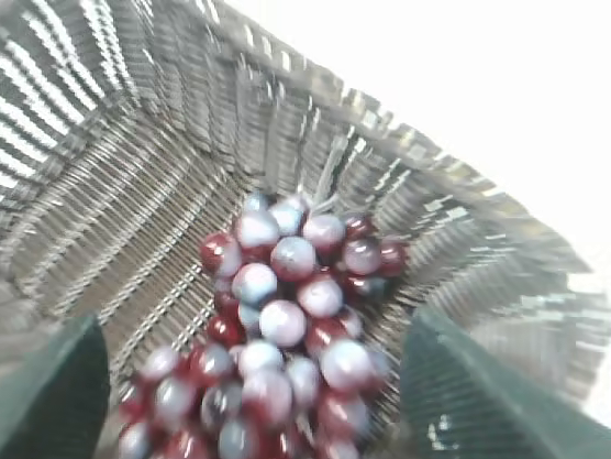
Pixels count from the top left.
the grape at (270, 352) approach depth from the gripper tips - 8.4 cm
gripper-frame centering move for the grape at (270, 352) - right 0.7 cm / down 6.0 cm
